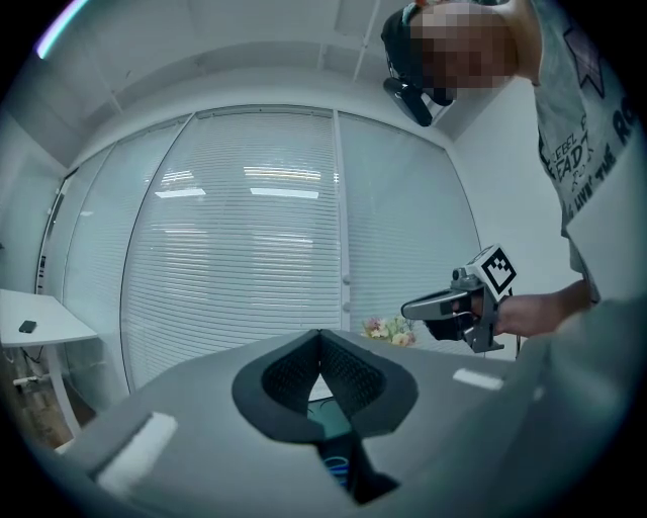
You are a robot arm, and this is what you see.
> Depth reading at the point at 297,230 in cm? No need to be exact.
I'd say 63 cm.
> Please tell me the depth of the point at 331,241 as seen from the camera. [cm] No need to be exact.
Approximately 65 cm.
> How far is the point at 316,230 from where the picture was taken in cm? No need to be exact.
65 cm, roughly.
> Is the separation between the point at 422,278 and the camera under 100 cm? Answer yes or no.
yes
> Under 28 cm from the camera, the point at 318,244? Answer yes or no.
no
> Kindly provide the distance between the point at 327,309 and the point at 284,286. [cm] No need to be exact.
19 cm
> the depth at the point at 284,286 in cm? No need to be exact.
It's 57 cm away.
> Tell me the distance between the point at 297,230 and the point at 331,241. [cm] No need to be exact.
It comes to 15 cm.
